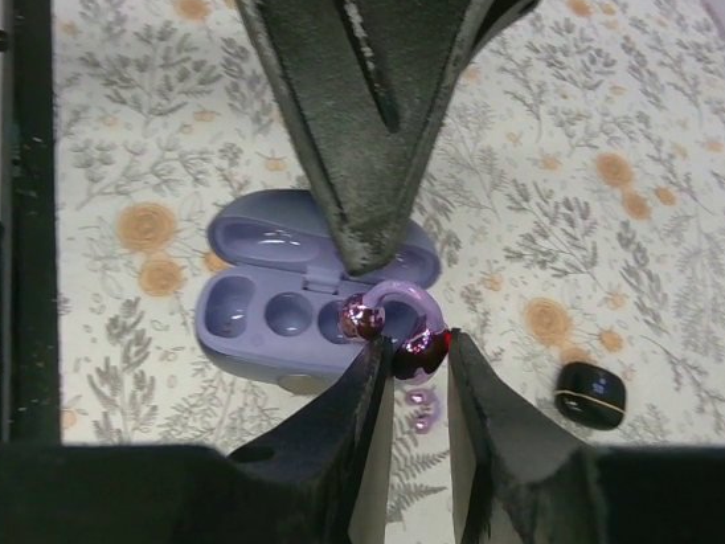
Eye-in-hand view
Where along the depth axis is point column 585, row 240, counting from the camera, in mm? The camera is 476 millimeters from point column 585, row 240.
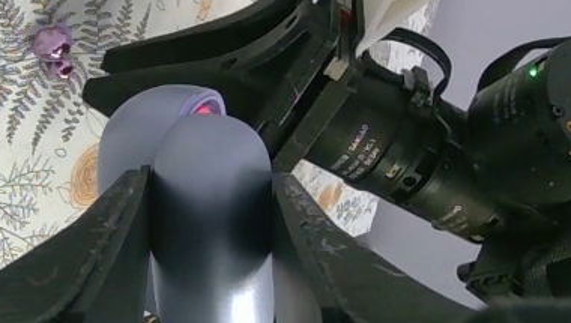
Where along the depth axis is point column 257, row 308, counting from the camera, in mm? The camera is 146 millimeters from point column 257, row 308.
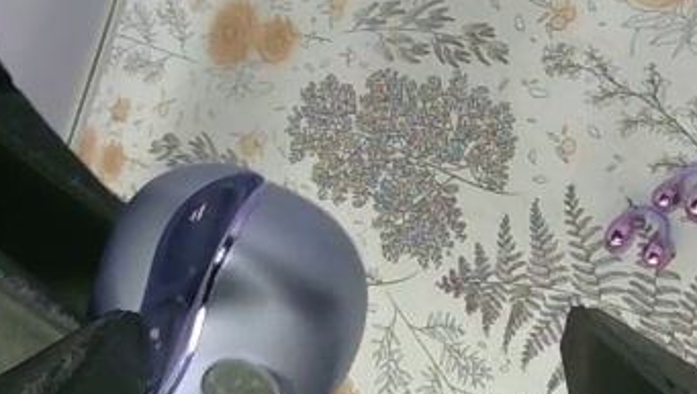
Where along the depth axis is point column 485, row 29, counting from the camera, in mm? The camera is 463 millimeters from point column 485, row 29.
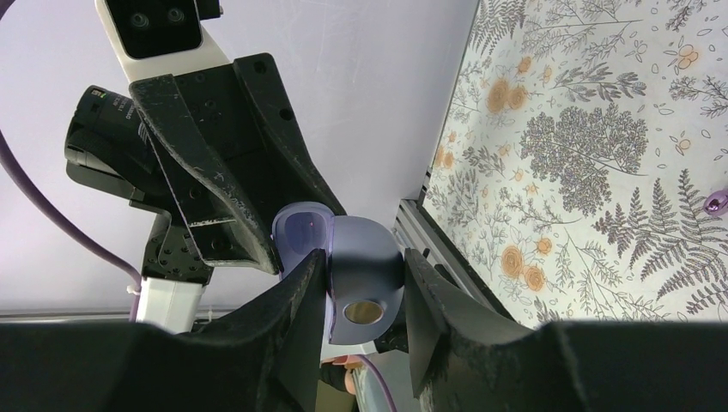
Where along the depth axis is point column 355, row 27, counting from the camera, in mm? The camera is 608 millimeters from point column 355, row 27.
